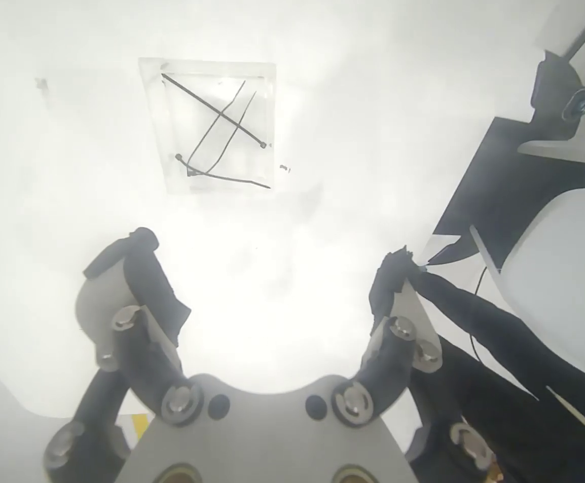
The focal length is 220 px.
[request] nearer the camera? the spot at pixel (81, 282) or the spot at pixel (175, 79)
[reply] The nearer one is the spot at pixel (175, 79).
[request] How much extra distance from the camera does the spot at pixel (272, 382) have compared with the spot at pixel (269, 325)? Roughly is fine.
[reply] That's about 3 inches.
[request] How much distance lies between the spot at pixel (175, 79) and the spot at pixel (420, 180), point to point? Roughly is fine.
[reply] Best guess: 11 inches.
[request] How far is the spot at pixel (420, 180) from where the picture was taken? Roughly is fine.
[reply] Around 11 inches.
